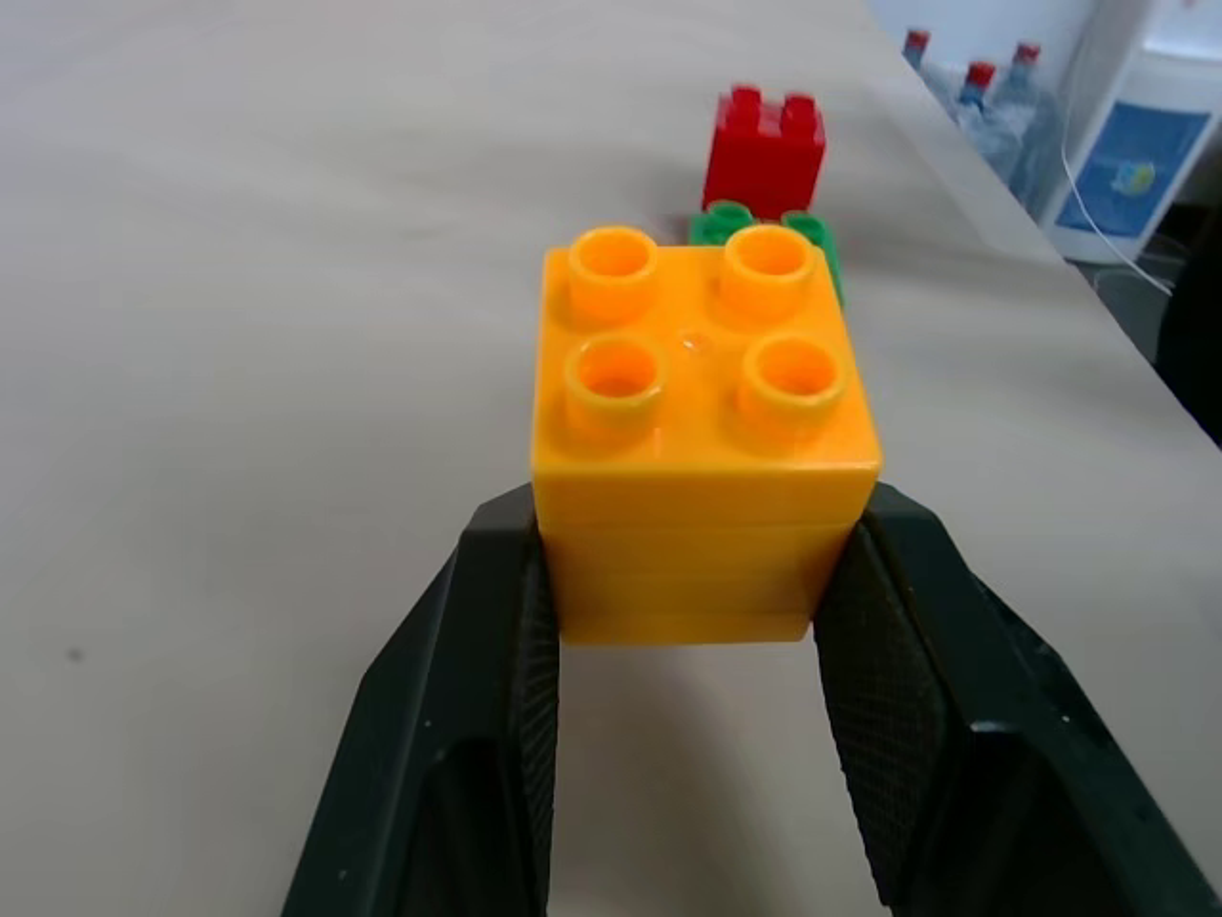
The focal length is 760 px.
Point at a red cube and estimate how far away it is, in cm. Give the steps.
Pixel: (770, 144)
Opposite edges: (713, 144), (819, 162)
Size in the image = √((819 − 713)² + (162 − 144)²) = 108 px
Actual size ≈ 2.9 cm
Distance from the camera = focal length × actual size ÷ size in the image = 760 × 2.9 ÷ 108 = 20.4 cm
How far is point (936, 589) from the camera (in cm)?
6.8
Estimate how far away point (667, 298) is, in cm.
8.4
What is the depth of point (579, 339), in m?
0.080
